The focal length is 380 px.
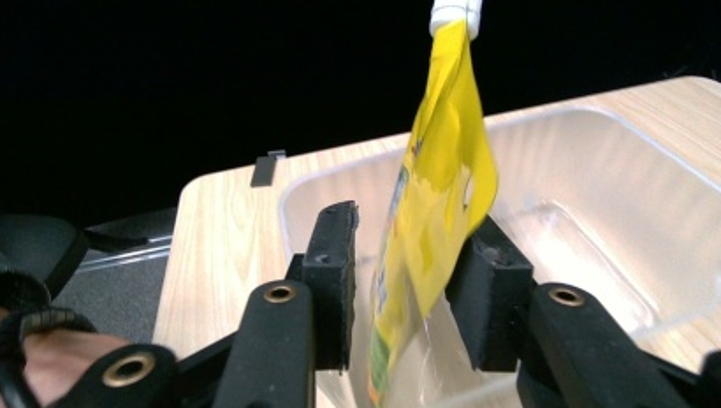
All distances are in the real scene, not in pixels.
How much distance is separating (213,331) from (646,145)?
0.32m

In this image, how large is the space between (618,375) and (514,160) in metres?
0.26

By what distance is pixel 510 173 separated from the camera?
0.30 m

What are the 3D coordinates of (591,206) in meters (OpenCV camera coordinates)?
(0.184, 0.002, 0.302)

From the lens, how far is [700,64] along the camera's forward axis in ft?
3.46

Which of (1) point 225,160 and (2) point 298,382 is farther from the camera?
(1) point 225,160

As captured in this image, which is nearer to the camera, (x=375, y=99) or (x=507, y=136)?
(x=507, y=136)

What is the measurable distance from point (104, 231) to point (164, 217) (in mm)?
183

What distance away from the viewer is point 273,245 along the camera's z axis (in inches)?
13.06

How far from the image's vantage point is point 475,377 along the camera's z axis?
0.24 m

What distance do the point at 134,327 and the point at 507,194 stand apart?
3.557ft

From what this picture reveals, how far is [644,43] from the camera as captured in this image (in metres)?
0.99

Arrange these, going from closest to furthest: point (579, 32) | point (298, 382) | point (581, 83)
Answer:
point (298, 382), point (579, 32), point (581, 83)

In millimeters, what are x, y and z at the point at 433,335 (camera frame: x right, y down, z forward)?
(50, 91, 263)

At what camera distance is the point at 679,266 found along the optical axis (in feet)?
0.78

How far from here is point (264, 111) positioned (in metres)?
0.90

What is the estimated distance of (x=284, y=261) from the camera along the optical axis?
1.046ft
